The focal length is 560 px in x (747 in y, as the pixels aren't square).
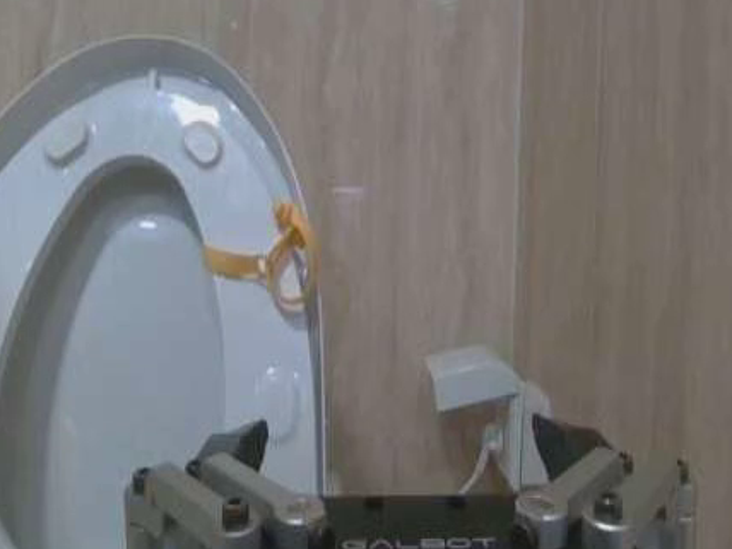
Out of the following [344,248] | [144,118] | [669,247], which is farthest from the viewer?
[344,248]

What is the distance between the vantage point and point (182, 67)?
23.54 inches

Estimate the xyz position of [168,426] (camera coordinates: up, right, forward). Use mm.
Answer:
(-113, -196, 552)

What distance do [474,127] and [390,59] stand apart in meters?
0.152

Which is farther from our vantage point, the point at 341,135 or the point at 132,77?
the point at 341,135

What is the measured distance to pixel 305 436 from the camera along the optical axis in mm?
479

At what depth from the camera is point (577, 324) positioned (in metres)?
0.619

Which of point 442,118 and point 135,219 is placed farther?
point 442,118

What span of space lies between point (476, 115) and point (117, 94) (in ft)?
1.692

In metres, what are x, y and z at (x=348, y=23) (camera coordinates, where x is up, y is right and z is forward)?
(0.289, -0.026, 0.841)

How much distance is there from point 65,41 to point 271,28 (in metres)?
0.293

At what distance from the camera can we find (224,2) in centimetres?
82.4

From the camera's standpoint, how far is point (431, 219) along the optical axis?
84.7cm

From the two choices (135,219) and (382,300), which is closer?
(135,219)

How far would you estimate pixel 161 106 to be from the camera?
56.5 centimetres

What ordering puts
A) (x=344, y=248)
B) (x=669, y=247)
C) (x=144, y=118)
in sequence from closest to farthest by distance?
(x=669, y=247)
(x=144, y=118)
(x=344, y=248)

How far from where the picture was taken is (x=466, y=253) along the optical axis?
84.8cm

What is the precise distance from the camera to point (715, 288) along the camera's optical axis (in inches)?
15.37

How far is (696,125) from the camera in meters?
0.420

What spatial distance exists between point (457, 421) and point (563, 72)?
0.410m

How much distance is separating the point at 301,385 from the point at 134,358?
0.189 metres

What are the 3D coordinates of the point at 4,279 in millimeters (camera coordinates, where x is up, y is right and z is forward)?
(-3, -333, 512)

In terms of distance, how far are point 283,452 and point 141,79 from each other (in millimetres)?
337
